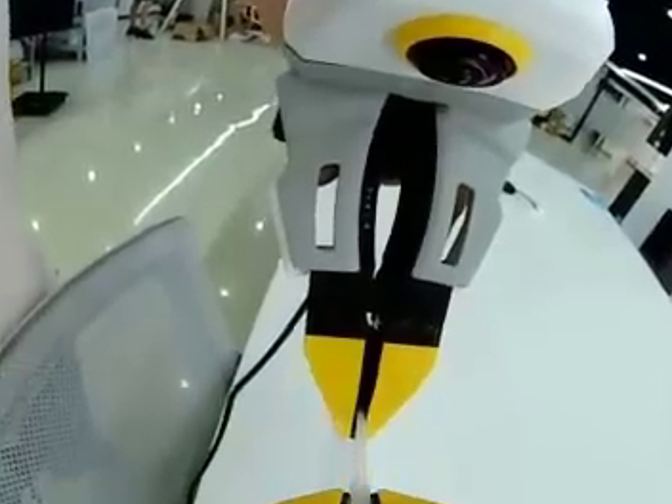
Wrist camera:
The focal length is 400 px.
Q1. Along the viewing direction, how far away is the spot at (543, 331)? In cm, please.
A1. Roughly 59.8 cm.

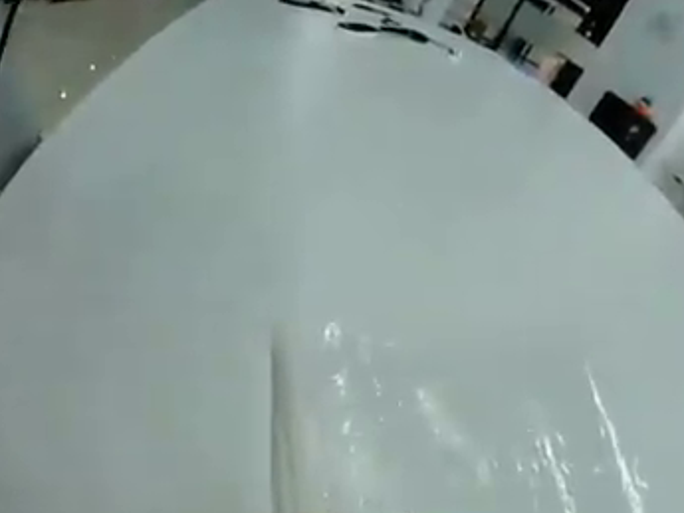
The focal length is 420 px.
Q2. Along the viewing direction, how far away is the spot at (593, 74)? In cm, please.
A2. Roughly 271.2 cm.

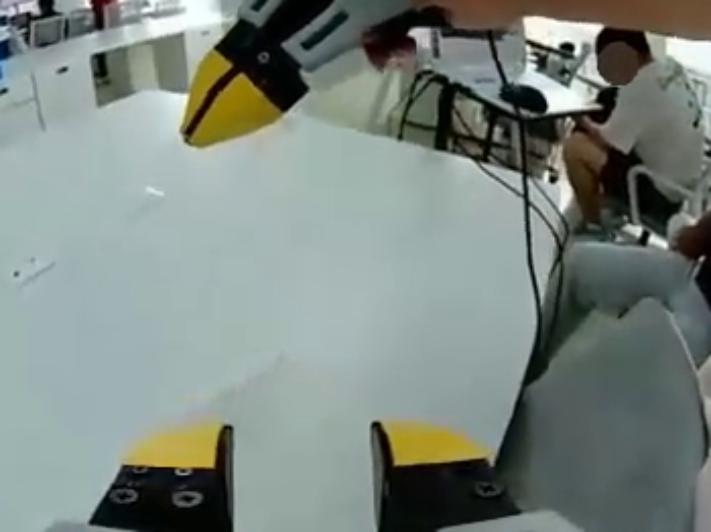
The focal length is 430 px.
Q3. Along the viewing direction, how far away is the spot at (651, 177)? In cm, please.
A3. Roughly 133.2 cm.

